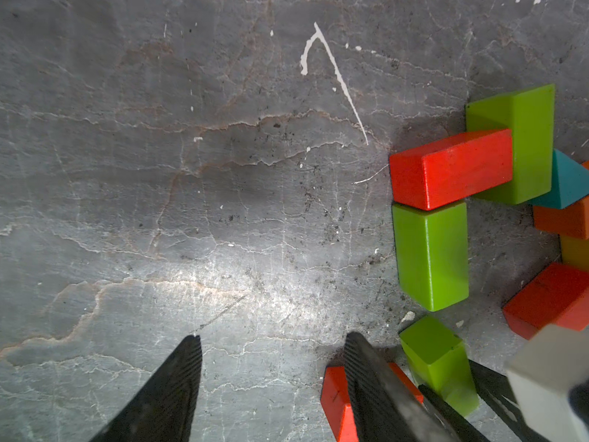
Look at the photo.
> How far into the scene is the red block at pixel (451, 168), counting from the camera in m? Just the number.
0.143
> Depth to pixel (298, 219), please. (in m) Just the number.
0.155
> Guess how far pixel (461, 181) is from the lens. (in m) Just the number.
0.146
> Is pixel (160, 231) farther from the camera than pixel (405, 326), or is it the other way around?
pixel (405, 326)
